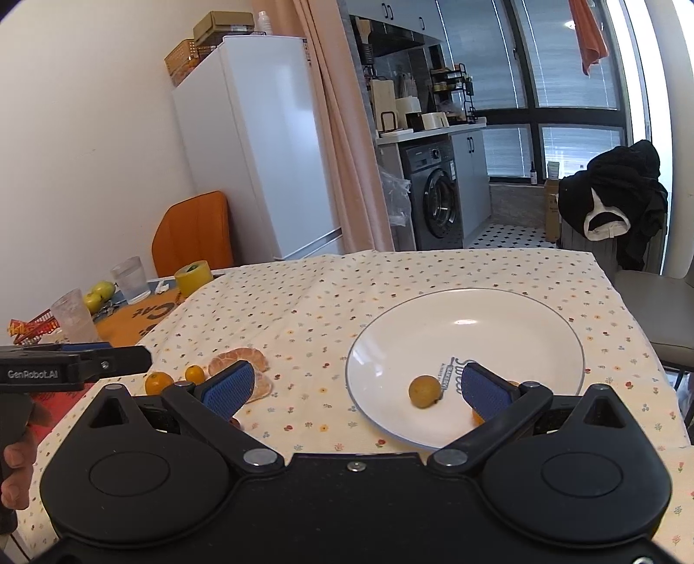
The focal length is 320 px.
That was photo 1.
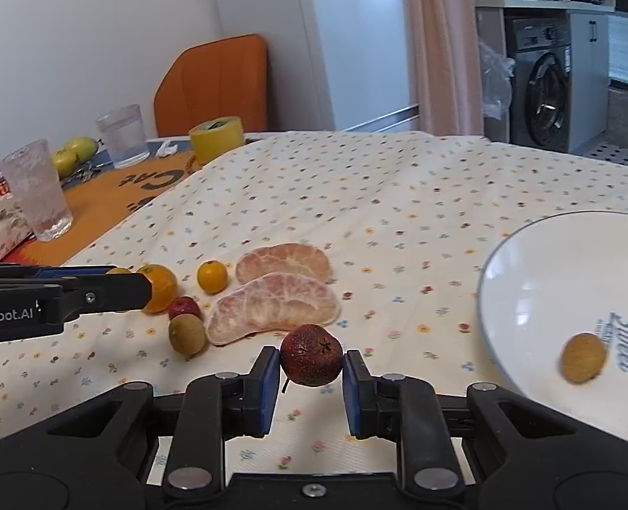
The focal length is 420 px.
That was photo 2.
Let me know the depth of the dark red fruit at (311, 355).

approximately 5.5 inches

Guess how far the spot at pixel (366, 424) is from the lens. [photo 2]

approximately 3.8 inches

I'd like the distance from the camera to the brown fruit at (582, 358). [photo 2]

approximately 7.0 inches

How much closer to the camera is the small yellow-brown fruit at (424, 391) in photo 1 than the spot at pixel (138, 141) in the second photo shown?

17.1 inches

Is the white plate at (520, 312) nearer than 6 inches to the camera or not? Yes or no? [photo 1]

no

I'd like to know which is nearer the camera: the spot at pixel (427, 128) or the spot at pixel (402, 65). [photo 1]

the spot at pixel (427, 128)

